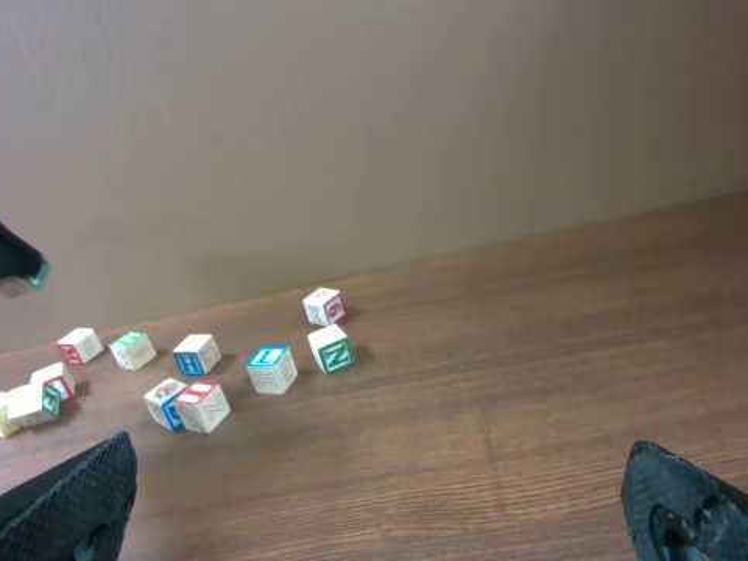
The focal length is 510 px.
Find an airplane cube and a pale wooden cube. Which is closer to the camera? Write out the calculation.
Airplane cube: pixel (195, 352), depth: about 48.8 cm
Pale wooden cube: pixel (203, 405), depth: about 41.1 cm
Compare the depths: 41.1 < 48.8
Closer to the camera: pale wooden cube
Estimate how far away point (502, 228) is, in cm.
63.3
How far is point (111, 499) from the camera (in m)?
0.09
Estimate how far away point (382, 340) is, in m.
0.49
